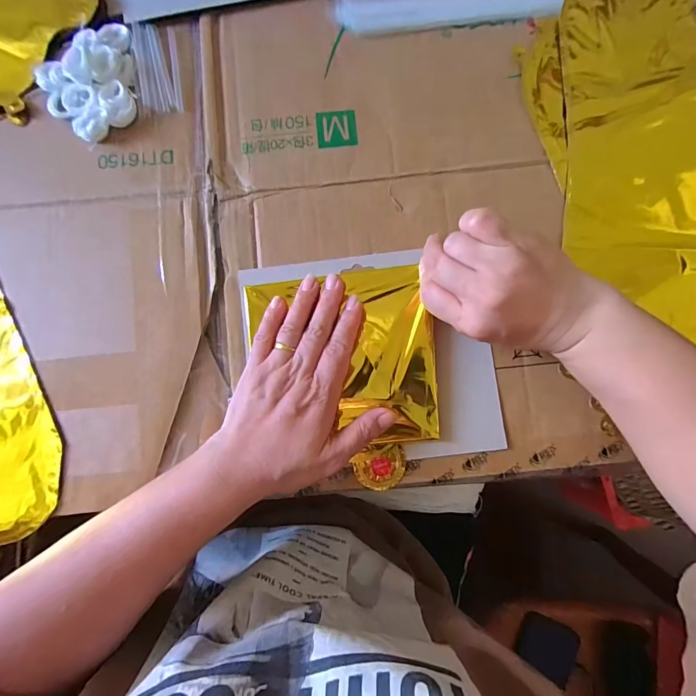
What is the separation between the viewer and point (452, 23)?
344 mm

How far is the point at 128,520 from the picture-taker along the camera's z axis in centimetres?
23.5

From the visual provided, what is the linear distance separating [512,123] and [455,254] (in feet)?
0.531

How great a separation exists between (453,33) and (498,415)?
0.333m

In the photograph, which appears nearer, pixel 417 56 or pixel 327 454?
pixel 327 454

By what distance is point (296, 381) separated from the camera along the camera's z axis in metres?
0.276

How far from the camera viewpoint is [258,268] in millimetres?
316

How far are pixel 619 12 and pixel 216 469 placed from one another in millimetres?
499

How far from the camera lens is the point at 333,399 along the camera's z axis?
276mm

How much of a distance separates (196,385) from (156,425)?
4.2cm

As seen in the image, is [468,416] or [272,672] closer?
[272,672]

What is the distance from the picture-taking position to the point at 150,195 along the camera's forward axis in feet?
1.072

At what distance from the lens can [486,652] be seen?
26.2cm

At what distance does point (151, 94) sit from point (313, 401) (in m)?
0.304

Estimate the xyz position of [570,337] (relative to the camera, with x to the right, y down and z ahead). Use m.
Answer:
(0.143, -0.007, 0.248)

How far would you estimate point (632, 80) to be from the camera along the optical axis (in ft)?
1.061

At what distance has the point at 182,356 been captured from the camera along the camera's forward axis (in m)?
0.305

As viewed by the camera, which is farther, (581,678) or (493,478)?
(581,678)

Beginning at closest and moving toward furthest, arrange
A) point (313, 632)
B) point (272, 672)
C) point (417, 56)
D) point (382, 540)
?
1. point (272, 672)
2. point (313, 632)
3. point (417, 56)
4. point (382, 540)

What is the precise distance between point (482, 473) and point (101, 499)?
29.2 centimetres

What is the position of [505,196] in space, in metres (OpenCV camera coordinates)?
(0.128, -0.123, 0.313)

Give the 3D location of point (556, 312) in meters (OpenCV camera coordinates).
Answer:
(0.132, -0.023, 0.245)

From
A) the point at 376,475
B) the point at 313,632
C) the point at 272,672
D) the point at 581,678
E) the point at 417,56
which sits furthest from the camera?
the point at 581,678
